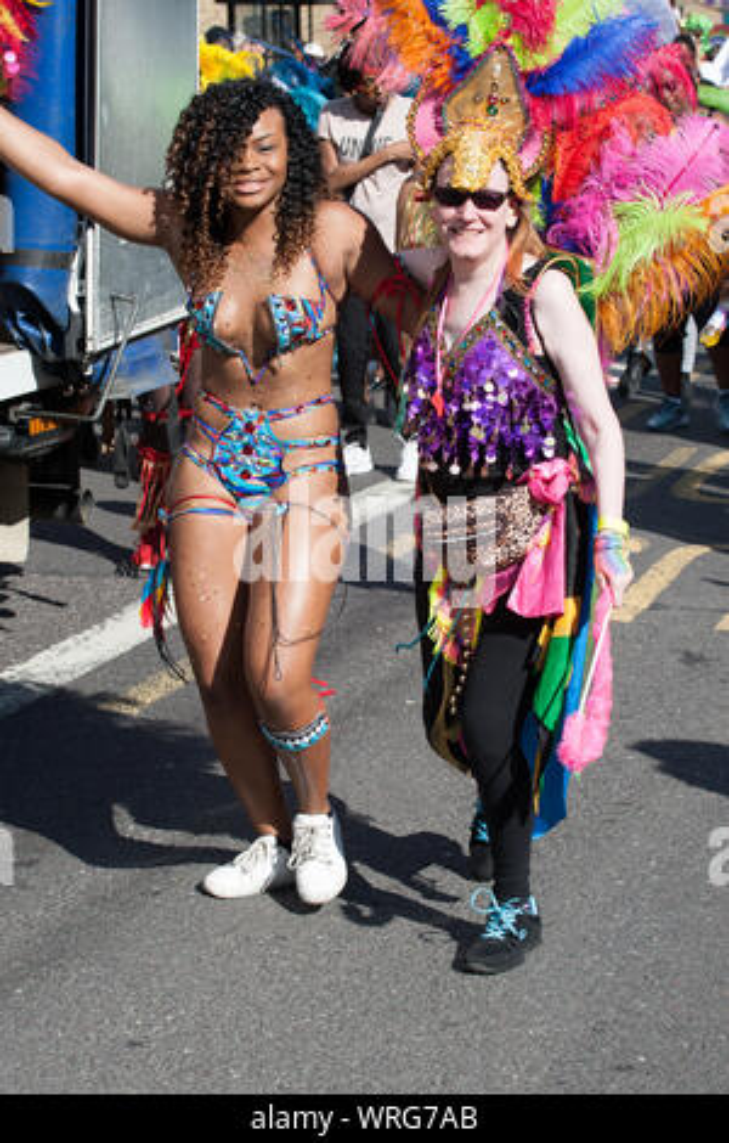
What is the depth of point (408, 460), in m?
8.828
